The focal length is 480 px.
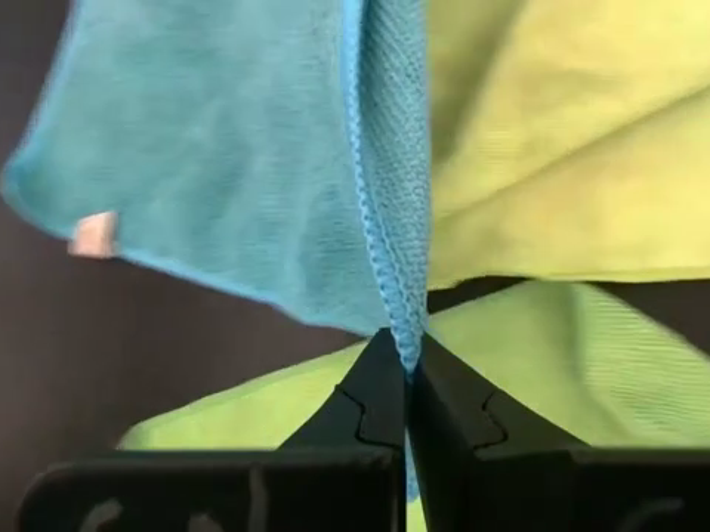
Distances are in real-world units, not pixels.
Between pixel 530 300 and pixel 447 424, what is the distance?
0.455 ft

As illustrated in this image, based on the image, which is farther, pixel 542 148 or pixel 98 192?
pixel 98 192

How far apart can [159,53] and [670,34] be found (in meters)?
0.23

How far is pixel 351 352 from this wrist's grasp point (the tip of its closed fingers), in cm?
10.7

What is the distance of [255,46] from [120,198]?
0.336 feet

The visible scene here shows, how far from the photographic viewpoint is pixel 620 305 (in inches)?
7.25

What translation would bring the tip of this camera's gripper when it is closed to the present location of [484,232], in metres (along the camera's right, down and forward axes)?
(0.041, -0.034, 0.084)

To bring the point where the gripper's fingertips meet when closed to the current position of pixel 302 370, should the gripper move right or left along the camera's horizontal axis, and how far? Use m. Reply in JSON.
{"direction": "left", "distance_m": 0.035}

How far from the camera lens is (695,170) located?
0.18 m

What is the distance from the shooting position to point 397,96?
0.12 meters

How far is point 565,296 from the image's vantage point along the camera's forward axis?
188 millimetres

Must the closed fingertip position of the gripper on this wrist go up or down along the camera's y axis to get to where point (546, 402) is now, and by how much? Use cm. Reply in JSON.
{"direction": "down", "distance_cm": 3.5}

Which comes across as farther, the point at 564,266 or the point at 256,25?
the point at 256,25

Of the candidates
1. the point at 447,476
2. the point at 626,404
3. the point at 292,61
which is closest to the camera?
the point at 447,476

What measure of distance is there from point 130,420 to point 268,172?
0.458 feet

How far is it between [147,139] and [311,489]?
0.804 feet

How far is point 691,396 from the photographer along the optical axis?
0.18 metres

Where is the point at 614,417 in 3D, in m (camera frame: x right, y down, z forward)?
(0.101, 0.059, 0.183)

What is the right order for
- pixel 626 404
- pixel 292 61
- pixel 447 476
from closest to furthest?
pixel 447 476 < pixel 626 404 < pixel 292 61

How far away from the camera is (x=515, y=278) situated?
197 millimetres

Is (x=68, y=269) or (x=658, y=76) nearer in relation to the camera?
(x=658, y=76)

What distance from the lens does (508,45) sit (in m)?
0.20

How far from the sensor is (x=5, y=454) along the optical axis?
0.814 feet

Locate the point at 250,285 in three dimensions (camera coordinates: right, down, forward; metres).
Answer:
(-0.049, 0.010, 0.227)

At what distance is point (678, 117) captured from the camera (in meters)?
0.18

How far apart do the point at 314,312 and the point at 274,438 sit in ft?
0.20

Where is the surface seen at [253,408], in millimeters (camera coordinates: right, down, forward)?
(-47, 66, 220)
